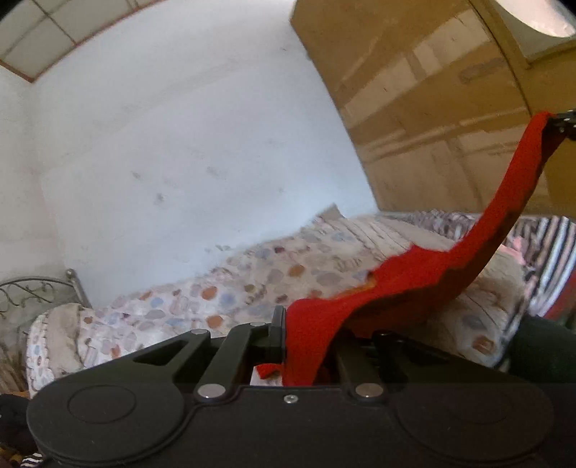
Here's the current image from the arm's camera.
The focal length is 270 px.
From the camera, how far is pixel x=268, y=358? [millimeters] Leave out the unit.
98

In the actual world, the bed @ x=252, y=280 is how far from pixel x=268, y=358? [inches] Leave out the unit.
31.8

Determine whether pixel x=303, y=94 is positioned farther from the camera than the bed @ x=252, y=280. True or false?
true

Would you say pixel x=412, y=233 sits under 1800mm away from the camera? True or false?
true

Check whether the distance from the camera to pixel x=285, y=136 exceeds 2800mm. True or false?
false

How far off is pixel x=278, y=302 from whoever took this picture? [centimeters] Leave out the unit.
74.3

